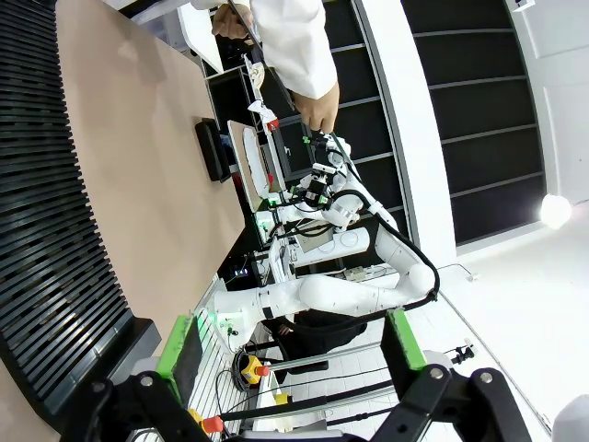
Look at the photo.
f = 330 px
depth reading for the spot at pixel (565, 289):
10.9ft.
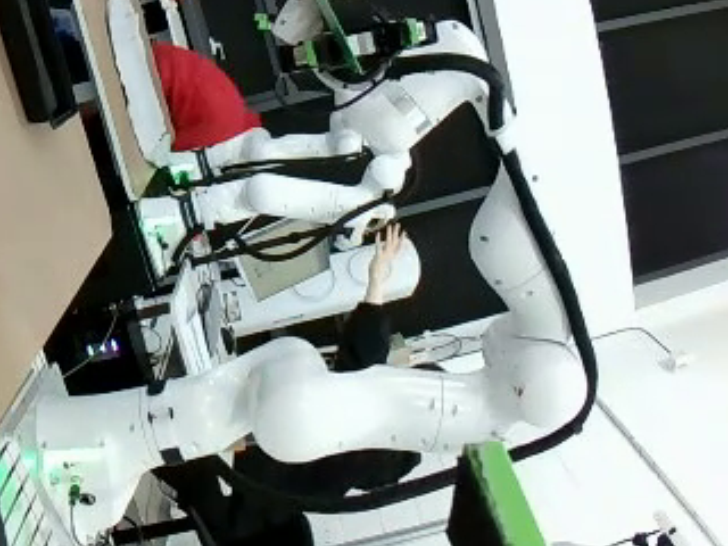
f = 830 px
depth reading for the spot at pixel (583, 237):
17.3ft.
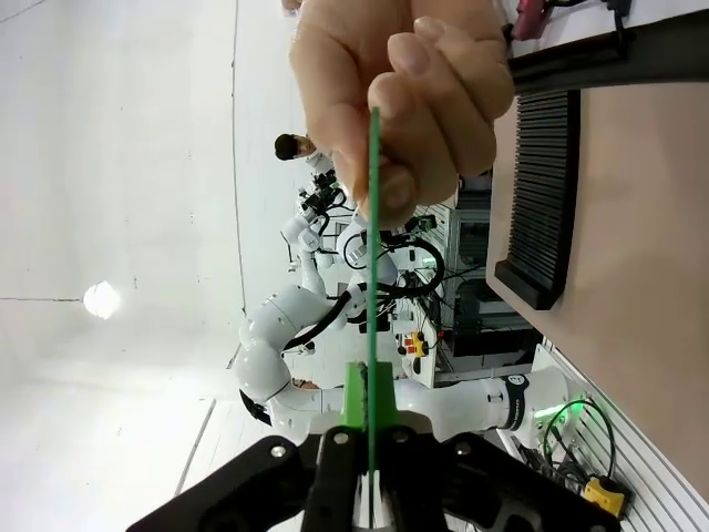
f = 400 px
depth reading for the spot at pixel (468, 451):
0.3ft.
